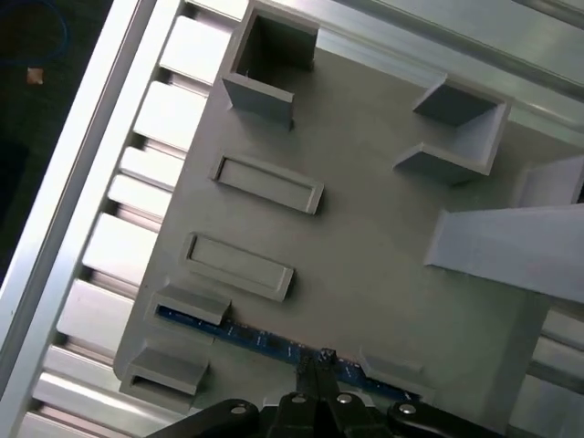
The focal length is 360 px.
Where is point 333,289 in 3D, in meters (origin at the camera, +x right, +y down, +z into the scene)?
(0.023, 0.036, 0.196)

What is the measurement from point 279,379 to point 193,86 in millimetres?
169

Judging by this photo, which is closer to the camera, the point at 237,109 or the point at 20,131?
the point at 237,109

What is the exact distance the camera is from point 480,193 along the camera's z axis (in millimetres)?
198

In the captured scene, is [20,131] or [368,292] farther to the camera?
[20,131]

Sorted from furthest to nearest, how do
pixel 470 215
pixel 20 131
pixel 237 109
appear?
pixel 20 131 → pixel 237 109 → pixel 470 215

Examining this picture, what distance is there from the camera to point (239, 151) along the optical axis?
19.5 centimetres

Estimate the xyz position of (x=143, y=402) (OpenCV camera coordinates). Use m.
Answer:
(-0.082, 0.100, 0.200)

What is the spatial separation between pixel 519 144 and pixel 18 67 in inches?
49.26

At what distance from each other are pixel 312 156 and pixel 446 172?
0.223ft

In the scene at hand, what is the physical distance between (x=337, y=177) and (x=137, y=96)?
12.0cm

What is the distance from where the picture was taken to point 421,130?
196mm

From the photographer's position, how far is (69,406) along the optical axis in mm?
200

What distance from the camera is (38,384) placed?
0.654 ft

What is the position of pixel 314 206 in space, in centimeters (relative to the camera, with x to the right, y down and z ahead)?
(1.2, -0.9, 18.4)

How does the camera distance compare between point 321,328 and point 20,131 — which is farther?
point 20,131

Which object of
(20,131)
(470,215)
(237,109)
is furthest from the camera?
(20,131)

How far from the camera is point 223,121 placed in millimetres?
195

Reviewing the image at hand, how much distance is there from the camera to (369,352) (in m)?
0.20

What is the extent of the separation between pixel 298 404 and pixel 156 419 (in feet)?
0.43

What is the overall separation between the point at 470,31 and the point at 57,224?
0.26 m

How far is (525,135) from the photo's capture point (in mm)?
198

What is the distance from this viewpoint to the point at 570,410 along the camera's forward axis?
208mm
